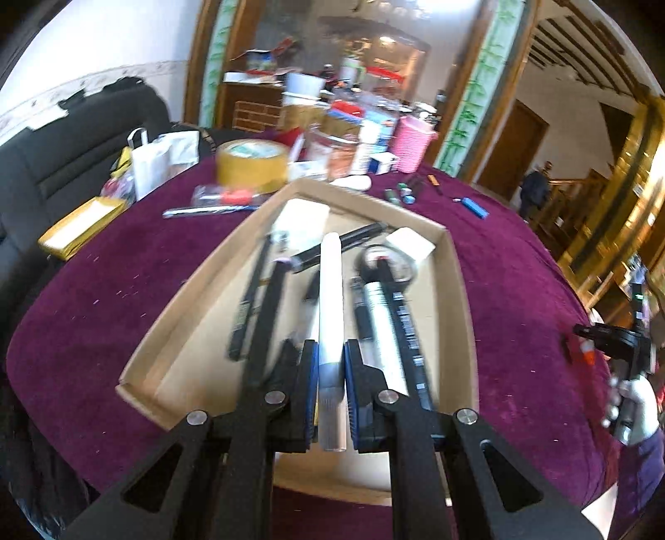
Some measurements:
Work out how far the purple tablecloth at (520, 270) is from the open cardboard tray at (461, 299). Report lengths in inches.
12.4 inches

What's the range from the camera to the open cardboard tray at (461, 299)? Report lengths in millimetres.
210 millimetres

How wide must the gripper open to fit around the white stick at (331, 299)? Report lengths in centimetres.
1.2 centimetres

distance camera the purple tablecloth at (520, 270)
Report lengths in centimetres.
39.8 centimetres

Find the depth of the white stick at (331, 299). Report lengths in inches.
5.1 inches

